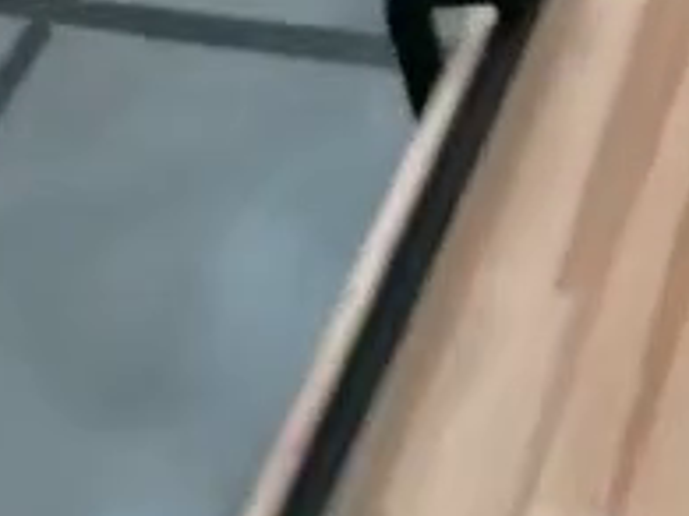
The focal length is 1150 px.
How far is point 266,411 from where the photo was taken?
1.660 m

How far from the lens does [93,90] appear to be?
218.1cm

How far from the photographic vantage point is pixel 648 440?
1.805ft

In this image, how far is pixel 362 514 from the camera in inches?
22.39

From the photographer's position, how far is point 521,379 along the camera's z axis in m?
0.589

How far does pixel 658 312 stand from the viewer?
58.9 centimetres

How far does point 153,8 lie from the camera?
2.271 m

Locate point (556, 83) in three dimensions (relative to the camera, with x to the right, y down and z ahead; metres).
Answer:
(0.128, -0.103, 0.698)

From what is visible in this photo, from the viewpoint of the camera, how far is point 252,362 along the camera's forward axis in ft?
5.638

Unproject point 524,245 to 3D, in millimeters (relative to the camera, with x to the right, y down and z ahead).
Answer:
(100, -5, 636)

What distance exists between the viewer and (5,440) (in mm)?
1765

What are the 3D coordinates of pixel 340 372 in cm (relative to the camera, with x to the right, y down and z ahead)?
(-0.1, 6.2, 60.8)
